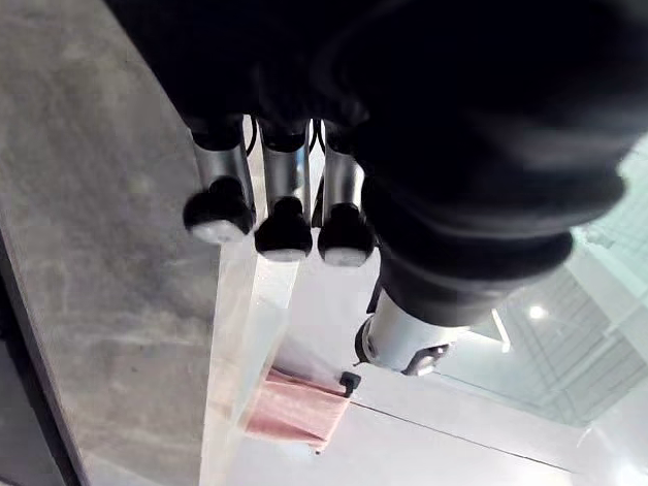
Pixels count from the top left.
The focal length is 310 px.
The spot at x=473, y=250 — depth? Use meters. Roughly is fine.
0.06 meters or so.
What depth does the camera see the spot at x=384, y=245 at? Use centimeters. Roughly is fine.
Roughly 8 centimeters from the viewpoint.
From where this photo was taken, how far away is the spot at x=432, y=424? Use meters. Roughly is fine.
Estimated at 0.97 meters.
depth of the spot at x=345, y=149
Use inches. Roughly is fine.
Depth: 3 inches.
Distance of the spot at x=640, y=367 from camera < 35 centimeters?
no
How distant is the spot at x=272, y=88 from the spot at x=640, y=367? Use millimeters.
Around 1238 millimeters.
